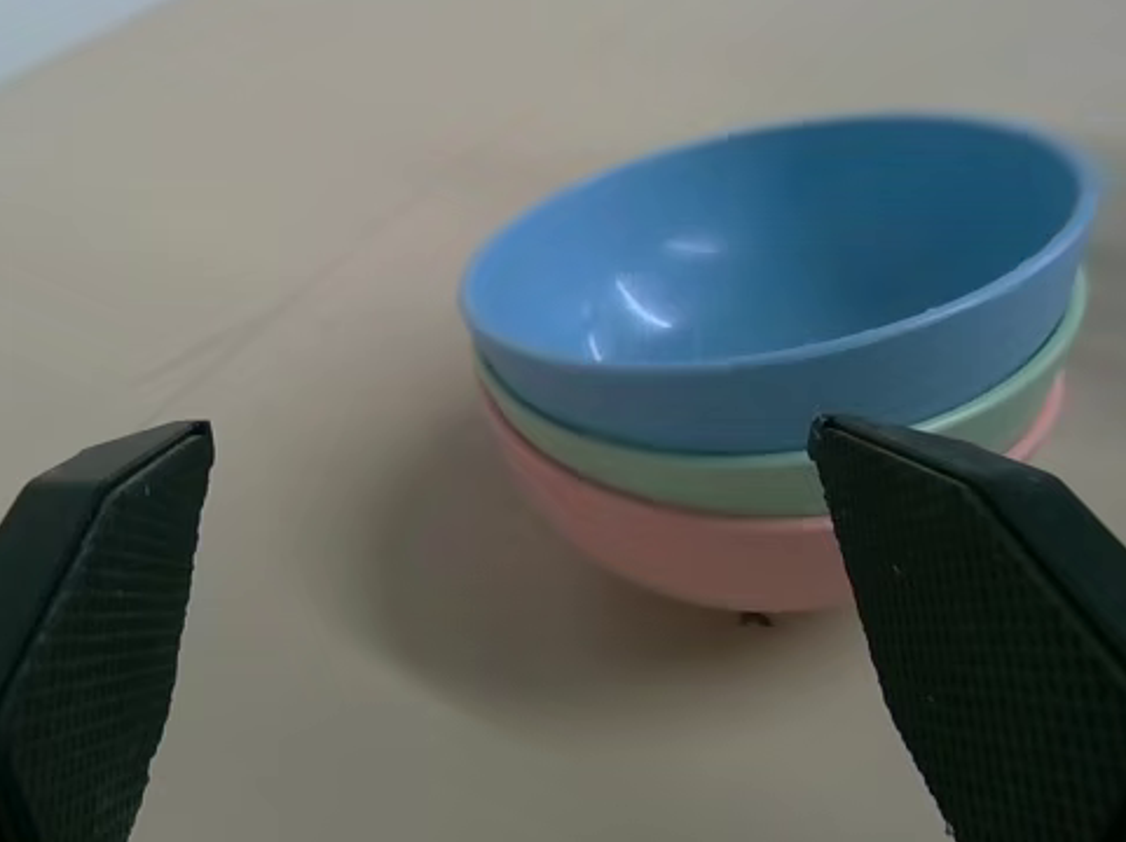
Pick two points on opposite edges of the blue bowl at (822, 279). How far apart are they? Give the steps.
Actual size ≈ 12.2 cm
Edge pixels: (475, 343), (1087, 232)
Apparent size = √((1087 - 475)² + (343 - 232)²) = 622 px
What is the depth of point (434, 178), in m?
0.436
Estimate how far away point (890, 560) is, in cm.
8.6
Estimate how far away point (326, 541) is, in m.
0.271
